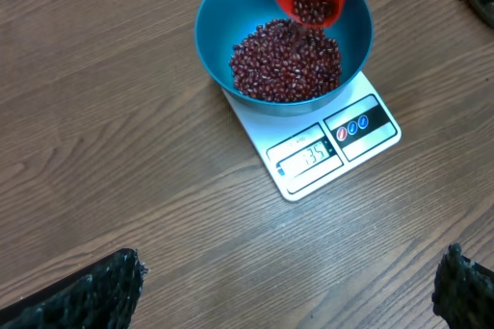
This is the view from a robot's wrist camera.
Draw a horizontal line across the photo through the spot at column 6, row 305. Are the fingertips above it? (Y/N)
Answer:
Y.
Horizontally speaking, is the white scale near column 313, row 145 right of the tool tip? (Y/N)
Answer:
Y.
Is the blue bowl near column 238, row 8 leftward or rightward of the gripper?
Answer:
Left.
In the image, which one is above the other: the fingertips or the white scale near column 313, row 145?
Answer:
The white scale near column 313, row 145.
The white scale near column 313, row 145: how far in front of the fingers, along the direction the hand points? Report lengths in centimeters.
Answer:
24.5 centimeters.
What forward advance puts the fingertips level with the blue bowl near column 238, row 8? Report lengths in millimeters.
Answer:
306 millimeters.
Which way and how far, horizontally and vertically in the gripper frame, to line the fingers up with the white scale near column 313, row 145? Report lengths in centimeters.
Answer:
Right 2.1 centimeters, then down 6.9 centimeters.
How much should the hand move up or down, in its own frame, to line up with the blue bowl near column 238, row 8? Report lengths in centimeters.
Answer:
Up 6.8 centimeters.
